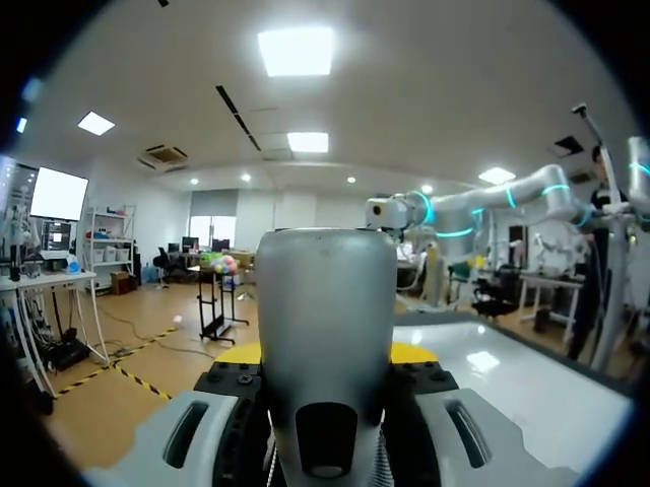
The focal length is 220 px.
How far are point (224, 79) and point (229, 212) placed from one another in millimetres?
3699

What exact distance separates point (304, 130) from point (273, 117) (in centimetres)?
51.3

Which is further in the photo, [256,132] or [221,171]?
[221,171]

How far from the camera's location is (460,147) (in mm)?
2586

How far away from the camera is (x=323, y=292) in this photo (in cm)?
7.1

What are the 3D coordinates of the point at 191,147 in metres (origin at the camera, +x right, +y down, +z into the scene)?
(-2.338, -1.746, 2.769)

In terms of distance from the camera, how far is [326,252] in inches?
2.82

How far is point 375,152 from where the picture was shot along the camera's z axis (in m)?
3.291

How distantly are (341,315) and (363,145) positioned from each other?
3489mm

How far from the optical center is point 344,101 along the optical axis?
2000mm

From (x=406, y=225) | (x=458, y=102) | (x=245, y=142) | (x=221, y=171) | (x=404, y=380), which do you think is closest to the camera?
(x=404, y=380)

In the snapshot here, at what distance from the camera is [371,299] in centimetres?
7.5

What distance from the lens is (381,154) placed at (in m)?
3.333

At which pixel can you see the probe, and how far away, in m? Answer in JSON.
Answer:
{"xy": [325, 335], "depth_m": 0.071}

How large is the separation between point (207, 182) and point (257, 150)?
1976 millimetres

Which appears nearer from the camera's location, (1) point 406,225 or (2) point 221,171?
(1) point 406,225

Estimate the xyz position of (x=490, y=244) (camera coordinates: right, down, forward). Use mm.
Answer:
(3953, -172, 4262)

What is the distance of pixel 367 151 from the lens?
10.751 feet
